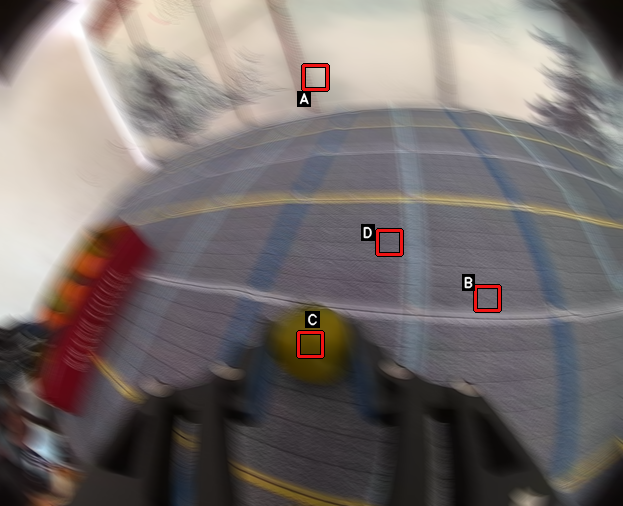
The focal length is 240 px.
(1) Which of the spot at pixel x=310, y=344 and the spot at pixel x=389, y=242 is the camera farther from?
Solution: spot at pixel x=389, y=242
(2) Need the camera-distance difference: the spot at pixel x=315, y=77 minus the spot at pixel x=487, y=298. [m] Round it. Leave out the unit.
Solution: 0.54
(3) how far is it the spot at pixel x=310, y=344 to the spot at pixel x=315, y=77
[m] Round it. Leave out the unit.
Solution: 0.88
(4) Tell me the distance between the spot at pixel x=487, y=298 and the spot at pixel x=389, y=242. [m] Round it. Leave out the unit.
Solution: 0.08
